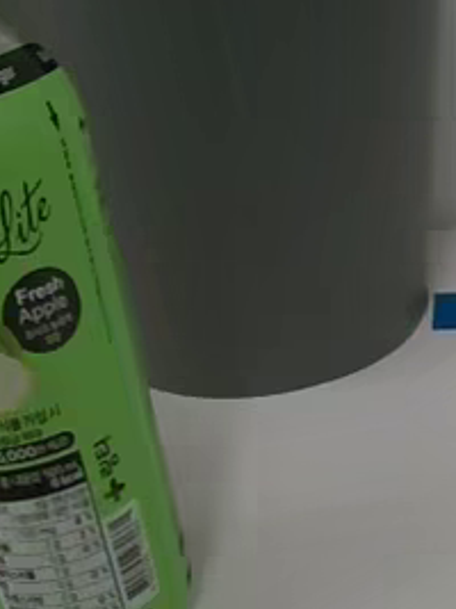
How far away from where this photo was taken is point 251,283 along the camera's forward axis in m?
0.351

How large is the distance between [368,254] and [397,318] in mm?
42

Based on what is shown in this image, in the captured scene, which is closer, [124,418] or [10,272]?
[10,272]

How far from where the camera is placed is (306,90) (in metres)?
0.320

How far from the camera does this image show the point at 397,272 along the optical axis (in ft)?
1.247

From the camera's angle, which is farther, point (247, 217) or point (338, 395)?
point (338, 395)

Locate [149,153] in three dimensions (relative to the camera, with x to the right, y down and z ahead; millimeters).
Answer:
(-28, -53, 327)

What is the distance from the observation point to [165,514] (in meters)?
0.244

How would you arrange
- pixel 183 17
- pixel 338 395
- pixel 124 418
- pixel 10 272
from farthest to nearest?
pixel 338 395, pixel 183 17, pixel 124 418, pixel 10 272

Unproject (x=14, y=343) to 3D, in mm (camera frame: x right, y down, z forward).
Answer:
(-48, 9, 199)

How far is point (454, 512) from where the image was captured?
0.291 meters

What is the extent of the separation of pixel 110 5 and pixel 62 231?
0.131 meters

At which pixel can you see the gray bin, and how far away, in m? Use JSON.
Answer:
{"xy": [238, 44], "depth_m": 0.307}

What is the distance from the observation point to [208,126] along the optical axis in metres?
0.320

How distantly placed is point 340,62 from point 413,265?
0.106m

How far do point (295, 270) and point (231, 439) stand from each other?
70 mm

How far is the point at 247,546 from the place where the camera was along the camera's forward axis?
291 mm

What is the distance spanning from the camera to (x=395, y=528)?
0.289m
